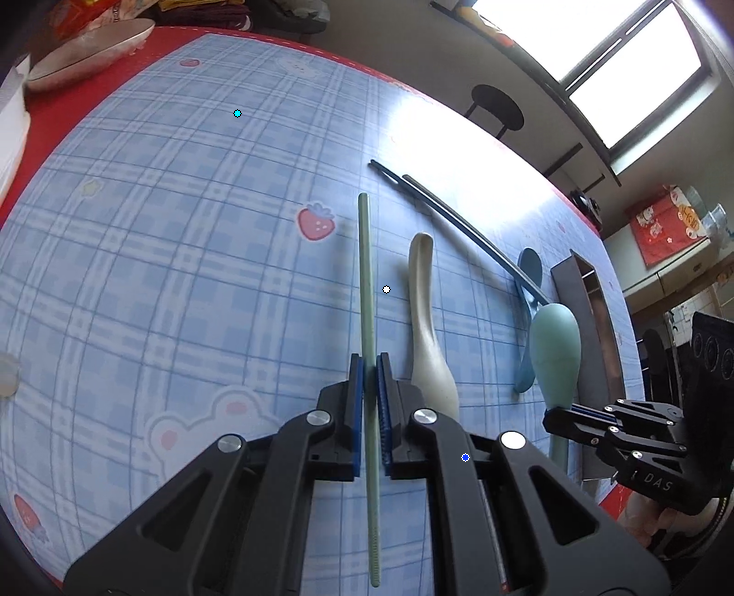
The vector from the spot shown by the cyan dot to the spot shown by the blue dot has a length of 0.269 metres.
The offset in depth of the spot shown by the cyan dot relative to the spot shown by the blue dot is 0.124 metres.
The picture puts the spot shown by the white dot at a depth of 0.176 metres.
